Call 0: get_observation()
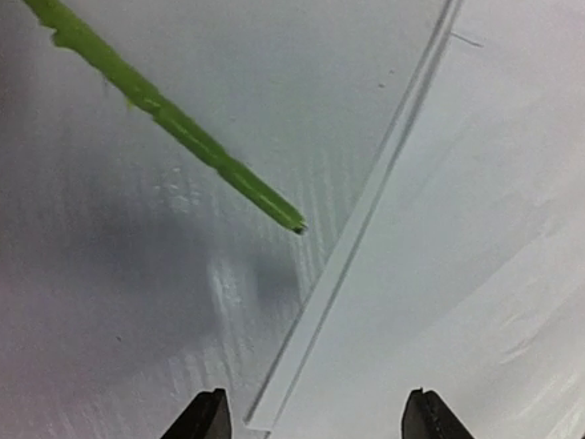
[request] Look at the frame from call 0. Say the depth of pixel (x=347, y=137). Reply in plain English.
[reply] About 4.9in.
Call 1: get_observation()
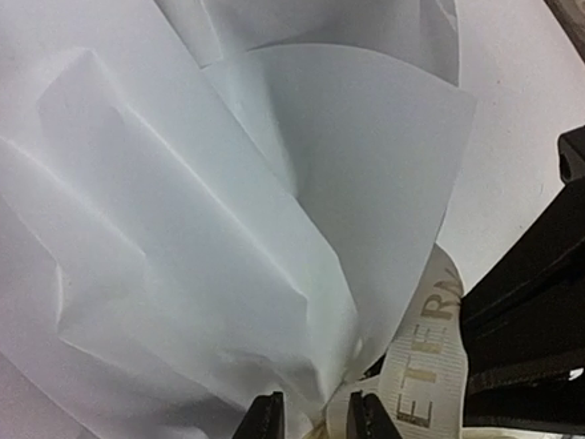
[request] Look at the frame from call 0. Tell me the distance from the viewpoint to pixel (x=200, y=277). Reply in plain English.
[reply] That's 4.5in.
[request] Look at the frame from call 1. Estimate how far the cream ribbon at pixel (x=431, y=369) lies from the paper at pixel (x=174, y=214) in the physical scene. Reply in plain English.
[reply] It's about 2.7in.
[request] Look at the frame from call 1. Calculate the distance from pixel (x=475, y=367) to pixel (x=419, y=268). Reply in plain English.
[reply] About 1.2in apart.
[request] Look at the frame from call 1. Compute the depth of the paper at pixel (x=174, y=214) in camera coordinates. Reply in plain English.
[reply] Close to 3.5in.
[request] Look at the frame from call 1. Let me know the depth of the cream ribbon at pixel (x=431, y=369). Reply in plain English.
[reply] The depth is 4.0in.
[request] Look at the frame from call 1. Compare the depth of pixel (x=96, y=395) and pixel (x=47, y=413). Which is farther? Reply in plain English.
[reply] Pixel (x=47, y=413) is deeper.
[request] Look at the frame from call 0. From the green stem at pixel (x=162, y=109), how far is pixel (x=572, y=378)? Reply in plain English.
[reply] approx 10.7in
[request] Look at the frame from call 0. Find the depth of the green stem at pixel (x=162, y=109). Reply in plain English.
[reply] Somewhere near 4.0in.
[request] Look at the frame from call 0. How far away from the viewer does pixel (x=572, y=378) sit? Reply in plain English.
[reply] Approximately 9.1in.
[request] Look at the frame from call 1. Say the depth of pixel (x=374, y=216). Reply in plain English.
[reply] Pixel (x=374, y=216) sits about 4.4in away.
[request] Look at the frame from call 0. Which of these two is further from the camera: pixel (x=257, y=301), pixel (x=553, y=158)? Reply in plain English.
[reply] That's pixel (x=553, y=158).
